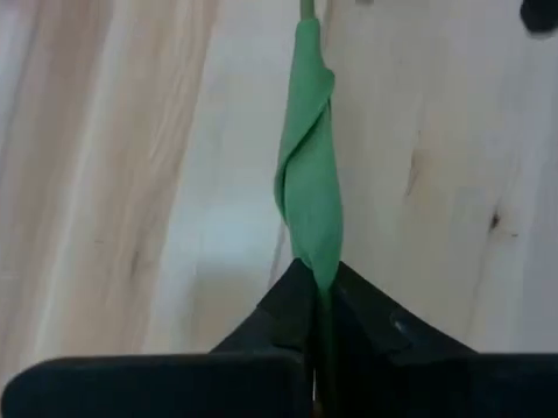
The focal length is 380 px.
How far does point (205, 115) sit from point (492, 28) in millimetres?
116

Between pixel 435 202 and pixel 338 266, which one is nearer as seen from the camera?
pixel 338 266

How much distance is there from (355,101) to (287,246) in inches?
2.43

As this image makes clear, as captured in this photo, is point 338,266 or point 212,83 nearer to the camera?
point 338,266

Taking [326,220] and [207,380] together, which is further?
[326,220]

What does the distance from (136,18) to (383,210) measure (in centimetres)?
12.8

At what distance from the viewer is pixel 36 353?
15.0cm

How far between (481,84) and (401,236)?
0.066 metres

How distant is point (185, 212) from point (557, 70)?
0.497 feet

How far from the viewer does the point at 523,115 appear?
13.9 cm

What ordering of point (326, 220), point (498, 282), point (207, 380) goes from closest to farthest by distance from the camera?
1. point (207, 380)
2. point (326, 220)
3. point (498, 282)

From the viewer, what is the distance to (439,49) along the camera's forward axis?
144 mm

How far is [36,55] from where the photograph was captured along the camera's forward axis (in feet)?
0.530

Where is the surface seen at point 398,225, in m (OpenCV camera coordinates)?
(0.045, 0.006, 0.140)

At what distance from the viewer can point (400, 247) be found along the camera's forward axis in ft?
0.458

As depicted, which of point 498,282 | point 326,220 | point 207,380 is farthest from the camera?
point 498,282

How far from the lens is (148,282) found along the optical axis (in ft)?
0.485

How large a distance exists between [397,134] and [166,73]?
0.096m

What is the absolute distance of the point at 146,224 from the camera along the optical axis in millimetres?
150

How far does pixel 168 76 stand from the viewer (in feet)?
0.507

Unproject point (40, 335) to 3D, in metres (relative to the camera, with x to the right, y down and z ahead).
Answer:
(-0.096, 0.051, 0.150)

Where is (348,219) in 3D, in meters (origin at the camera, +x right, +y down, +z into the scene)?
(0.026, 0.004, 0.142)

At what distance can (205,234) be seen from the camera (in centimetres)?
14.7
